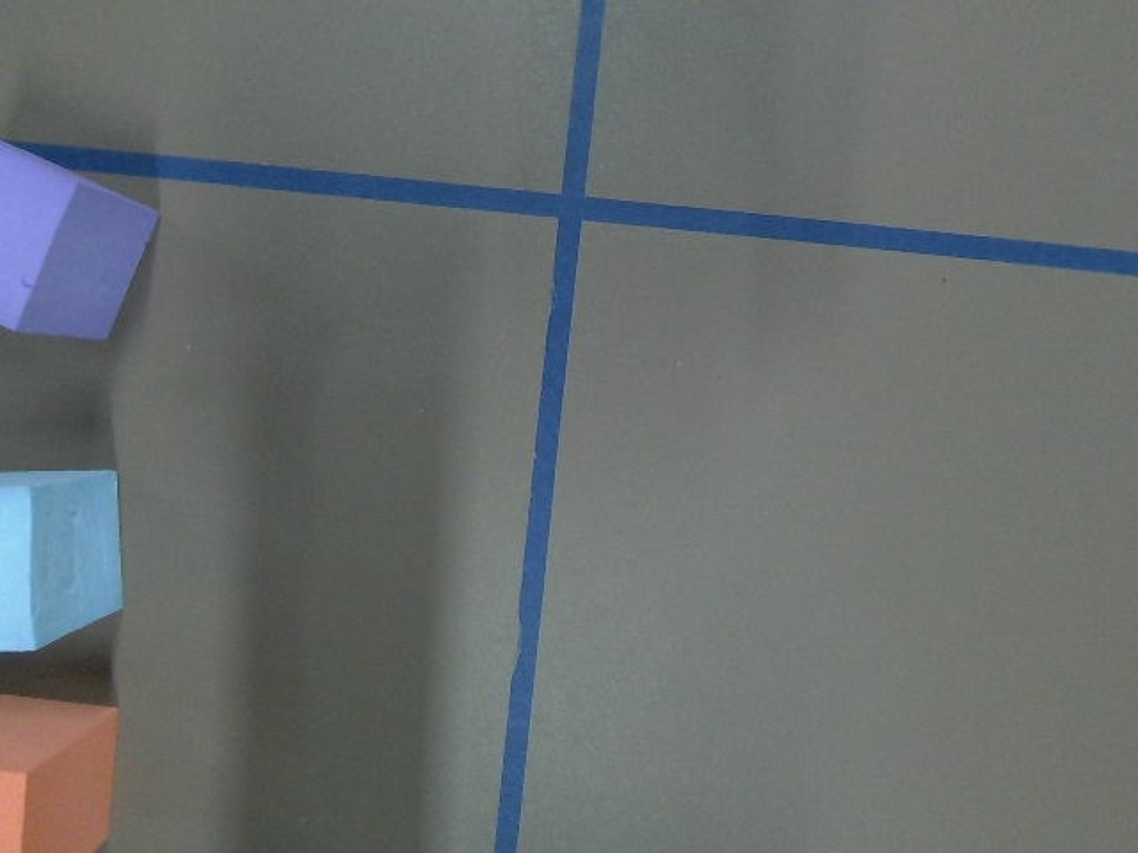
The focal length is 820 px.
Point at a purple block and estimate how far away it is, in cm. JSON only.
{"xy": [73, 239], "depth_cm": 30.9}
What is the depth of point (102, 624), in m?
0.365
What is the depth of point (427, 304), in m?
0.359
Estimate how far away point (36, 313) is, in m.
0.306
